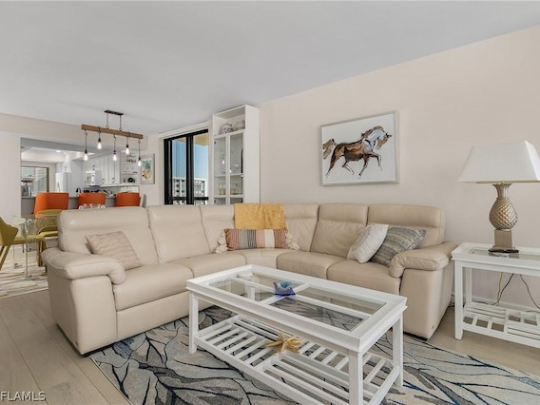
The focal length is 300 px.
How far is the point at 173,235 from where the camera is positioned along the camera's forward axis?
3.00 m

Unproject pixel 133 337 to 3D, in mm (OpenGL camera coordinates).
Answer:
(-980, -977, -2182)

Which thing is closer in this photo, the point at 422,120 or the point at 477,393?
the point at 477,393

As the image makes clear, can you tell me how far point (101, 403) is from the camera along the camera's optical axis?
4.88 feet

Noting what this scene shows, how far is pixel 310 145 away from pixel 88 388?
125 inches

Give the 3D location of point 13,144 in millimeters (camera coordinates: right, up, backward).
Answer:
(-4741, 1069, -5707)

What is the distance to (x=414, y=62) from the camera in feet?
9.56

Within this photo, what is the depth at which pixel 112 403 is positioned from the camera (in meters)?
1.49

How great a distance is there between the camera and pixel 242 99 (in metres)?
4.19

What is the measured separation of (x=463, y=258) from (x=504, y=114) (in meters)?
1.37

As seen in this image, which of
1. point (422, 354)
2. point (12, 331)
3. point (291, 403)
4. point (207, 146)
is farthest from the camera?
point (207, 146)

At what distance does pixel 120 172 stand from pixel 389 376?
7.63 metres

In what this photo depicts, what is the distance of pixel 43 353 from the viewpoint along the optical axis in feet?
6.58

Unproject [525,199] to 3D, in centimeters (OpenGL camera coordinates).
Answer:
(211, 3, -235)

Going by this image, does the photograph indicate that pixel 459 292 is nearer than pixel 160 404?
No

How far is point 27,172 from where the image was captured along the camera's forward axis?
10730mm

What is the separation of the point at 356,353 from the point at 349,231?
6.36ft

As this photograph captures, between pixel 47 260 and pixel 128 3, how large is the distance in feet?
6.19

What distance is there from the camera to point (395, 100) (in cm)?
306

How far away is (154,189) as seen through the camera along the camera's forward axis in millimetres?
6493

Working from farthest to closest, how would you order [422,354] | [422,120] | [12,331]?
[422,120] → [12,331] → [422,354]

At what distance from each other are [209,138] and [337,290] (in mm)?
4071
